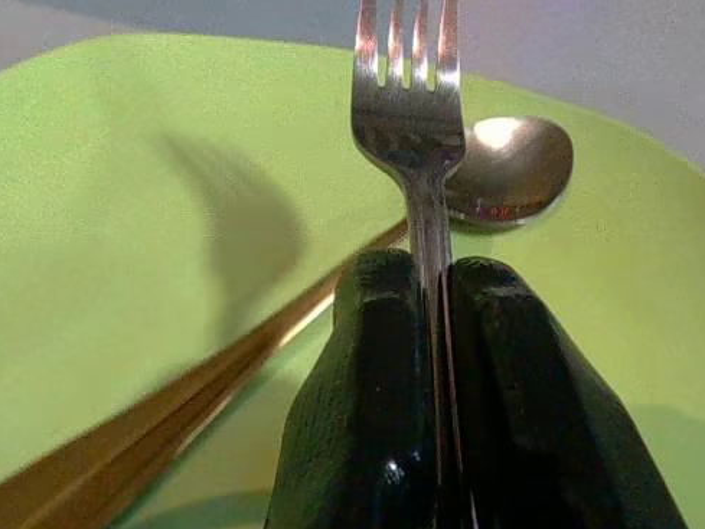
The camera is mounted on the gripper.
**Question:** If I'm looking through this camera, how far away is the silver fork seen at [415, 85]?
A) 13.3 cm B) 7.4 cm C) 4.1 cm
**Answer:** A)

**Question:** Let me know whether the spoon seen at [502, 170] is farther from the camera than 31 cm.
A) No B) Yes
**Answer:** A)

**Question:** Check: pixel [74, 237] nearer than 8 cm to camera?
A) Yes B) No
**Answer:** B)

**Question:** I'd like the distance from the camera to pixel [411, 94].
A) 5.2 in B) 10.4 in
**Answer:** A)

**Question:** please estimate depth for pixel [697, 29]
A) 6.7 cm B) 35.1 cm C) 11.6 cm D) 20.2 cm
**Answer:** B)

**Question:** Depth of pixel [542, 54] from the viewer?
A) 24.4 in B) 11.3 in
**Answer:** B)

